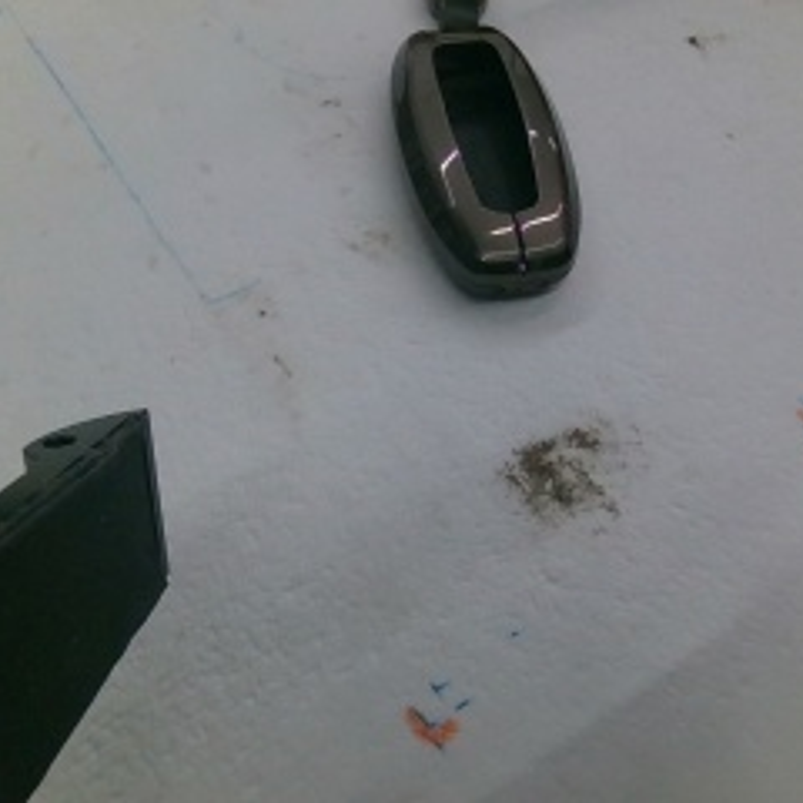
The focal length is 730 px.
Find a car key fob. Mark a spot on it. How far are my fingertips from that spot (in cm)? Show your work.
Where the fingertips would meet: at (497, 450), depth ≈ 11.4 cm
Car key fob: at (486, 158), depth ≈ 17.4 cm
Forward = object depth − fingertip depth = 17.4 − 11.4 = 6.0 cm
Right of the fingertips ≈ 0.3 cm
Down from the fingertips ≈ -6.6 cm
Straight-line distance = √(forward² + right² + down²) = √(6.0² + 0.3² + (-6.6)²) = 8.9 cm
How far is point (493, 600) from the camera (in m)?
0.135
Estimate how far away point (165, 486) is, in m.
0.146
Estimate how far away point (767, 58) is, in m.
0.222
